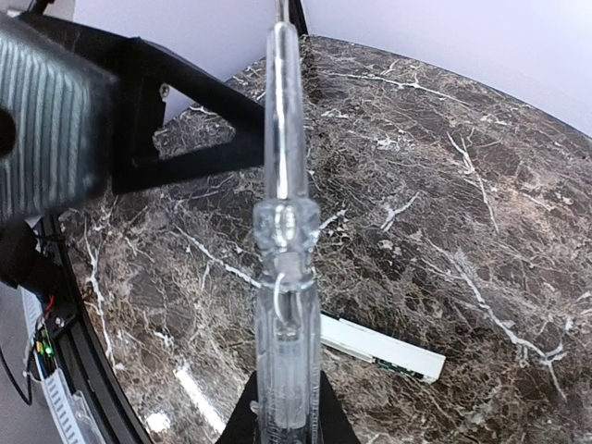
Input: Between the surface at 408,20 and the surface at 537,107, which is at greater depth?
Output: The surface at 408,20.
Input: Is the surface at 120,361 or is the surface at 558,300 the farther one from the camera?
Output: The surface at 120,361.
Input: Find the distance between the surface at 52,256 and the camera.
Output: Close to 44.4 cm.
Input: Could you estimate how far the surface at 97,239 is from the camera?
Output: Around 44.9 cm.
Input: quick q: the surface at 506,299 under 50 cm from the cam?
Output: Yep
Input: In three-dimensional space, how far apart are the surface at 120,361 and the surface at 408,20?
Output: 72.6 cm
